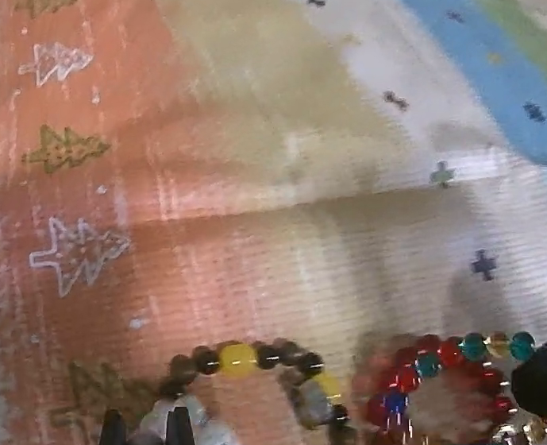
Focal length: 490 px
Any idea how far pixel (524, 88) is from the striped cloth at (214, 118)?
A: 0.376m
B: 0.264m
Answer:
B
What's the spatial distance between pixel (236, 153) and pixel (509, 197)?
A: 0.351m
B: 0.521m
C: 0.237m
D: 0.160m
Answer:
D
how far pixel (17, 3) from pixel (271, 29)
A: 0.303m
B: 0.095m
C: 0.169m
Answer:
C
